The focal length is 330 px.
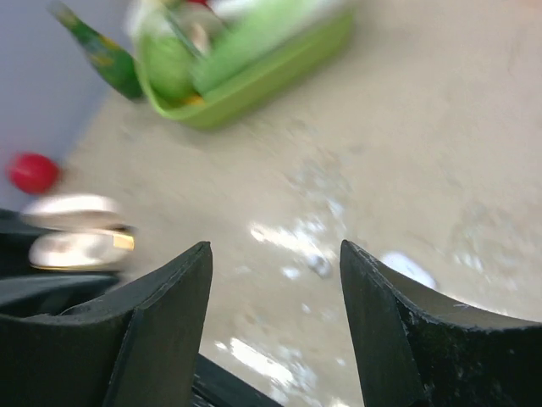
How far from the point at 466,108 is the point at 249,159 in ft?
0.997

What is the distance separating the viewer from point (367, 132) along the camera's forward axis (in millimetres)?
460

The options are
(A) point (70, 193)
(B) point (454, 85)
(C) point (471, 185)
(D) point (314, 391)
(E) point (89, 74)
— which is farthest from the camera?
(E) point (89, 74)

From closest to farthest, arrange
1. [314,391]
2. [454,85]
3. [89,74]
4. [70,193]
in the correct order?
[314,391] < [454,85] < [70,193] < [89,74]

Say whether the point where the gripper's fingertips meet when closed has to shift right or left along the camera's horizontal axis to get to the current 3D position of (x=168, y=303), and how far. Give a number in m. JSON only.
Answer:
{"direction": "left", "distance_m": 0.028}

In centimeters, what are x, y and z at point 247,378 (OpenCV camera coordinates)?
(-3.6, 20.2, 39.4)

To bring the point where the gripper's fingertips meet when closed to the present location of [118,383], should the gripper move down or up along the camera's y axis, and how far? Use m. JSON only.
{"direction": "down", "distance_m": 0.017}

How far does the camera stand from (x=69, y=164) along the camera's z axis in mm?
664

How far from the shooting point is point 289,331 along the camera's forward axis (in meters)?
0.398

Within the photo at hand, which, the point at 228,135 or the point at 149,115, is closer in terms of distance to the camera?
the point at 228,135

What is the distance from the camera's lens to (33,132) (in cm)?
63.9

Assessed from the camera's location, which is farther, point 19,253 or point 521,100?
point 521,100

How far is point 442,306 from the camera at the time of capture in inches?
2.98

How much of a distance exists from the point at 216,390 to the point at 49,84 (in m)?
0.637

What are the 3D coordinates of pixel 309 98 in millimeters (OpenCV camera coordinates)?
(49, -170, 516)

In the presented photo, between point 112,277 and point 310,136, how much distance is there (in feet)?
1.185

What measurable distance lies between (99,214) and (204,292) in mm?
91

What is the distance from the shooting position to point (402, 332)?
0.244ft

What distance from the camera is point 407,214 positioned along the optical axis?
0.401 metres

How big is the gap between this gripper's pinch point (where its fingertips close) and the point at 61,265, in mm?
132

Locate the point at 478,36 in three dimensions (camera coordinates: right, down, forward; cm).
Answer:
(27.9, -23.8, 45.6)

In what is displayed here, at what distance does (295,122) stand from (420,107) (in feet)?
0.577

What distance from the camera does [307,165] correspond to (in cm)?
47.4

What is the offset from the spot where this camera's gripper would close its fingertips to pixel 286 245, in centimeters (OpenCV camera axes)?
(1.3, 3.1, 29.1)

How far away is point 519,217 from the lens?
359mm

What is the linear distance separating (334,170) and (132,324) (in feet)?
1.345

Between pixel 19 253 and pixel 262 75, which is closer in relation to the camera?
pixel 19 253
